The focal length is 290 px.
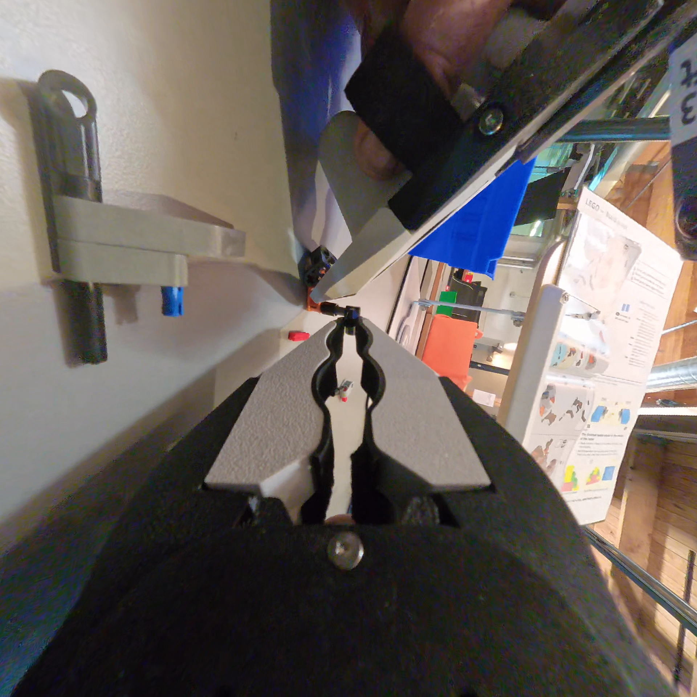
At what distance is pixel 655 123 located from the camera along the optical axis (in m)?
0.712

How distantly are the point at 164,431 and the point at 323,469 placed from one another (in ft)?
0.193

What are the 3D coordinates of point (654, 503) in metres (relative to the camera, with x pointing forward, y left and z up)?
(3.385, -3.540, -1.796)

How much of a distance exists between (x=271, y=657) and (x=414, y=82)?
135mm

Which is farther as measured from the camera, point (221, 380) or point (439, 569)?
point (221, 380)

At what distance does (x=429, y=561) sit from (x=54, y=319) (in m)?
0.089

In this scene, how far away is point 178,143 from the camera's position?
7.9 centimetres

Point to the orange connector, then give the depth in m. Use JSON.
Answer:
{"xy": [311, 303], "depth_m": 0.160}

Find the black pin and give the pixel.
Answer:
(350, 313)

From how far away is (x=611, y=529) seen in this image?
396.2 centimetres

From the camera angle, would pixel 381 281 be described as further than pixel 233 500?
Yes

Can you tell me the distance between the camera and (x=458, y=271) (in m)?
4.074

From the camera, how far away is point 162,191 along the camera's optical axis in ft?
0.256

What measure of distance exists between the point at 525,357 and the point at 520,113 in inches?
12.35

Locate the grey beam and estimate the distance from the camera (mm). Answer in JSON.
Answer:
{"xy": [143, 233], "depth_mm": 65}

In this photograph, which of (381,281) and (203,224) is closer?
(203,224)

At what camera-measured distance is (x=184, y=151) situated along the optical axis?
8.1cm

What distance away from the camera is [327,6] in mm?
121

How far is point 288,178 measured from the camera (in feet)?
0.406

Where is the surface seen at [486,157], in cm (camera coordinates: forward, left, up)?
(8.4, -4.0, 5.5)
